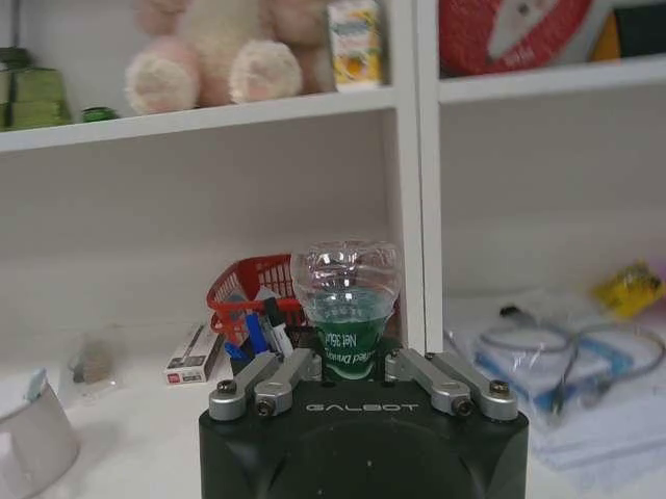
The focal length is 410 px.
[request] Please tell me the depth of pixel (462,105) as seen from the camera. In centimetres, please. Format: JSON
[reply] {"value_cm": 58.5}
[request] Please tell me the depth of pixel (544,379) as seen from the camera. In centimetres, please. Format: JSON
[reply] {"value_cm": 42.8}
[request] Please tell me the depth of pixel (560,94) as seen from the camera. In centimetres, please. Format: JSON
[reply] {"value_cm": 57.0}
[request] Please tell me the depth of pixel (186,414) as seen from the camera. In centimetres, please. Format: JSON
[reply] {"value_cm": 49.0}
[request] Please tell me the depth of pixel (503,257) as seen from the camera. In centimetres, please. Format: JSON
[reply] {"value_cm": 65.9}
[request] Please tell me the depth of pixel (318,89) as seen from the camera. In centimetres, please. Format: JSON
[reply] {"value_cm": 48.7}
